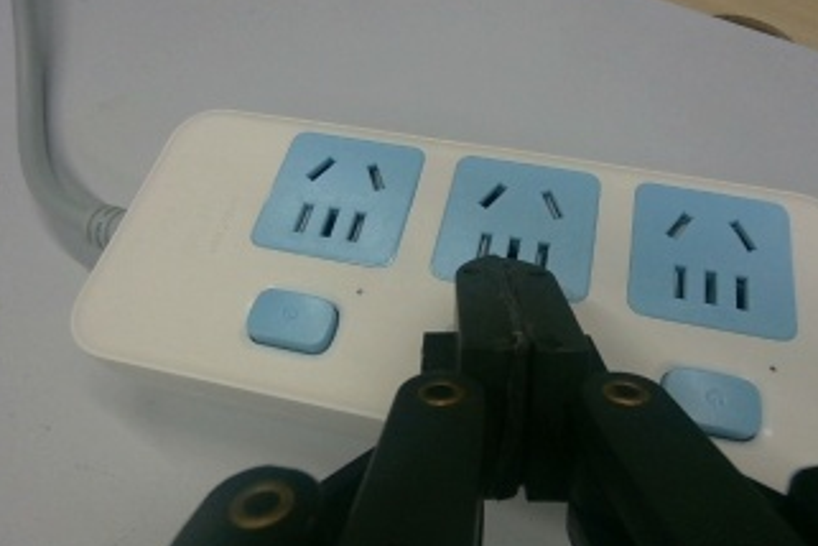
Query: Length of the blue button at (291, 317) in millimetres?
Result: 18 mm
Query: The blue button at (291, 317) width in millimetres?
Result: 11 mm
